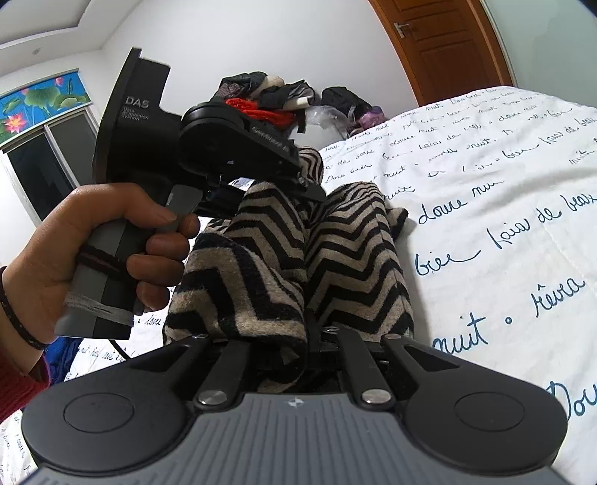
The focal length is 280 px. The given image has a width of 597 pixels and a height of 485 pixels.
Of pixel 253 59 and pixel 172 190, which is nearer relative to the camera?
pixel 172 190

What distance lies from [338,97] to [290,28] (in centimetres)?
78.5

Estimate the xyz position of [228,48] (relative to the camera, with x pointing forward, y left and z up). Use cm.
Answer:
(198.1, 60.3, 180.7)

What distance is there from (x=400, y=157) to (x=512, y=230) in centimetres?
24.1

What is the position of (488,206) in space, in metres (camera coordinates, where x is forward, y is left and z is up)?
(0.194, -0.164, 0.037)

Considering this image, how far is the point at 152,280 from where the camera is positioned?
0.148 meters

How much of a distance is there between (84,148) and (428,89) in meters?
3.178

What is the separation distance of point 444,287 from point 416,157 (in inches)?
9.65

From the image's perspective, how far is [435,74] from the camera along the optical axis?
5.639 ft

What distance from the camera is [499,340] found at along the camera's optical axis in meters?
0.113

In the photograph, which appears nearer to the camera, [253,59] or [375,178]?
[375,178]

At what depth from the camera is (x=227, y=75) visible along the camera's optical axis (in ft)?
7.017

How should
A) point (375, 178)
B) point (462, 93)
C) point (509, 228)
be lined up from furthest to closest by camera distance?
point (462, 93)
point (375, 178)
point (509, 228)

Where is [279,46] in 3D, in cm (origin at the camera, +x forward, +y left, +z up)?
(191.9, 13.9, 172.8)

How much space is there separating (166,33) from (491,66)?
3.012 m

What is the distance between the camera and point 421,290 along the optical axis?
171 mm

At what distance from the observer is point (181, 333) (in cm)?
10.2

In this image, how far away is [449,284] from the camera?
0.162 metres

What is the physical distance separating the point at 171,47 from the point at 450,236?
300.4 cm

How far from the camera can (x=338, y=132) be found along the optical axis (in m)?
1.842

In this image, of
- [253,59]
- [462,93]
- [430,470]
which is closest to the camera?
[430,470]

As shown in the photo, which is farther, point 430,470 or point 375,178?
point 375,178

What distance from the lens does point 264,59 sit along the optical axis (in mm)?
2004
